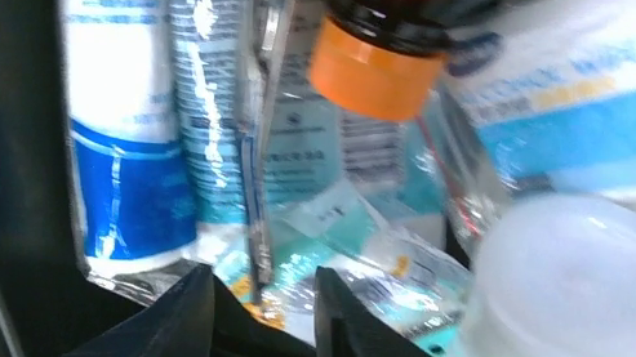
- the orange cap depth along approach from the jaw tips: 1.6 cm
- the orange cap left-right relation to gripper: Right
